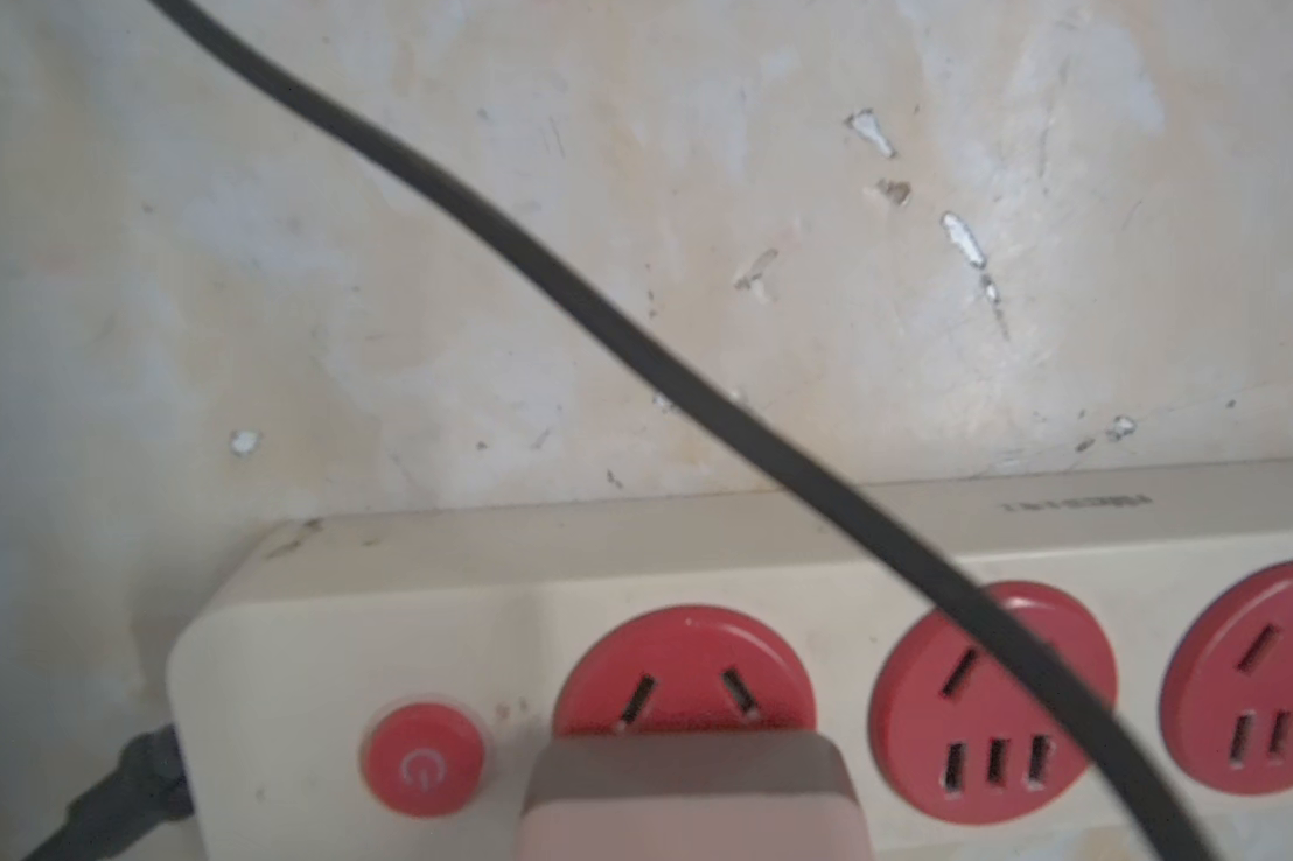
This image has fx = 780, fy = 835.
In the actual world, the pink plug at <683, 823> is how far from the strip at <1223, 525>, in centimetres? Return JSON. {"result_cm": 8.7}
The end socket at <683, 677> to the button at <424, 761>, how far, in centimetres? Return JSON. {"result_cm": 3.4}
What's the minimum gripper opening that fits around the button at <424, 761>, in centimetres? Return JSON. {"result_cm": 1.5}
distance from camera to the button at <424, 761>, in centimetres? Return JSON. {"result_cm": 10.0}
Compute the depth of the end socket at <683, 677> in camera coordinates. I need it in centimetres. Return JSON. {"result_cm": 10.0}
